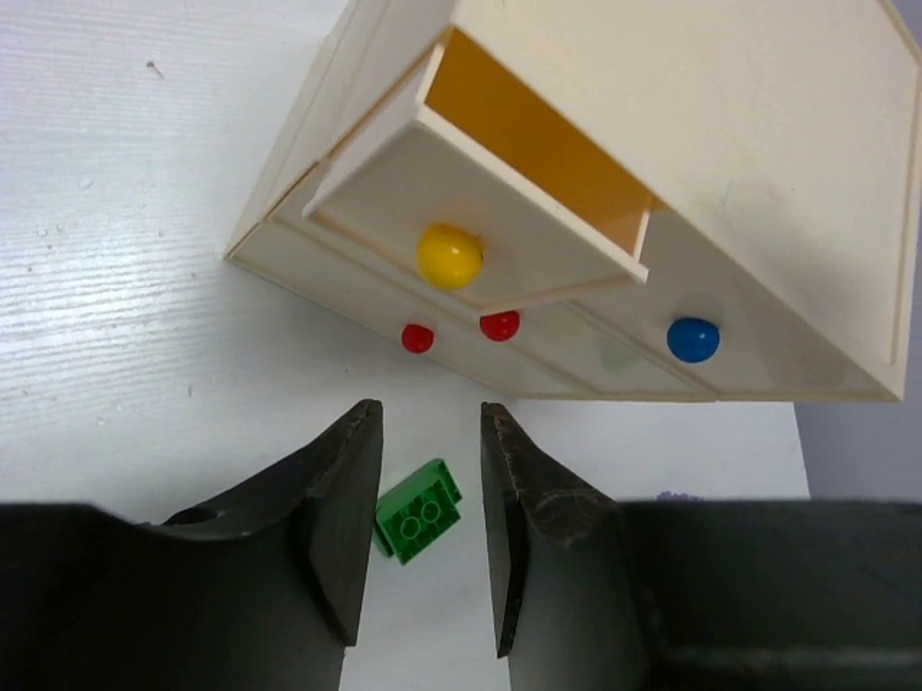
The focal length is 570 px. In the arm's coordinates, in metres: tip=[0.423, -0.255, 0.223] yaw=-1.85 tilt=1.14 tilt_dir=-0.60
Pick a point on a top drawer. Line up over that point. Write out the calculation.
Top drawer: at (476, 202)
Going straight down, the gripper lands at: (238, 426)
Offset right in the image ≈ 0.000 m
Offset up in the image ≈ 0.052 m
Image right, in the arm's axes = (cos(yaw), sin(yaw)) = (cos(-1.85), sin(-1.85)) = (-0.276, -0.961)
Image up, in the arm's axes = (-sin(yaw), cos(yaw)) = (0.961, -0.276)
Move = offset right × image right + offset up × image up = 0.000 × (-0.276, -0.961) + 0.052 × (0.961, -0.276) = (0.050, -0.014) m
Target = tip + move = (0.423, -0.255) + (0.050, -0.014) = (0.473, -0.269) m
Distance to move = √(0.050² + (-0.014)²) = 0.052 m
Lined up already (within 0.02 m)? 0.052 ≥ 0.02, so no
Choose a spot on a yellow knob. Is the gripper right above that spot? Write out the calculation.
Yellow knob: at (448, 255)
Going straight down, the gripper lands at: (238, 426)
Offset right in the image ≈ 0.005 m
Offset up in the image ≈ 0.044 m
Image right, in the arm's axes = (cos(yaw), sin(yaw)) = (cos(-1.85), sin(-1.85)) = (-0.276, -0.961)
Image up, in the arm's axes = (-sin(yaw), cos(yaw)) = (0.961, -0.276)
Move = offset right × image right + offset up × image up = 0.005 × (-0.276, -0.961) + 0.044 × (0.961, -0.276) = (0.041, -0.017) m
Target = tip + move = (0.423, -0.255) + (0.041, -0.017) = (0.464, -0.272) m
Distance to move = √(0.041² + (-0.017)²) = 0.044 m
Lined up (within 0.02 m)? 0.044 ≥ 0.02, so no
